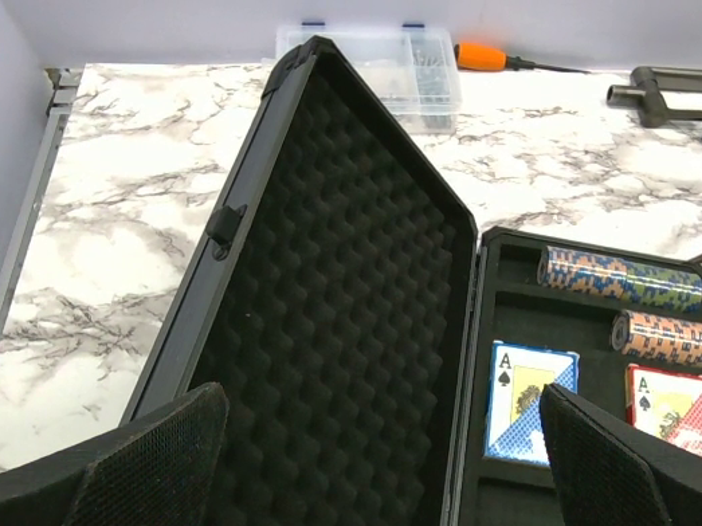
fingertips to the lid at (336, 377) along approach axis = 11 centimeters
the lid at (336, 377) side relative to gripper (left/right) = Left
